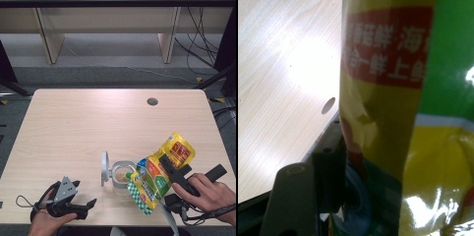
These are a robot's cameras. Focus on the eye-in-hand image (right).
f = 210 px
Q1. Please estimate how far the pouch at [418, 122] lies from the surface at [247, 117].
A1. 0.293 m

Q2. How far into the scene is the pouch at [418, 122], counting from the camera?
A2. 0.057 m

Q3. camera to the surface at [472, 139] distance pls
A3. 0.060 m

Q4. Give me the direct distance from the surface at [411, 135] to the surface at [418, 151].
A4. 0.005 m

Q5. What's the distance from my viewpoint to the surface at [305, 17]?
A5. 0.269 m

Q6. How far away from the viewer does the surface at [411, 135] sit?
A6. 0.058 m

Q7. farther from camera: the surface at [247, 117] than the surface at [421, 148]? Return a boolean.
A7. true

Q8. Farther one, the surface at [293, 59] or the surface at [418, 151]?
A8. the surface at [293, 59]

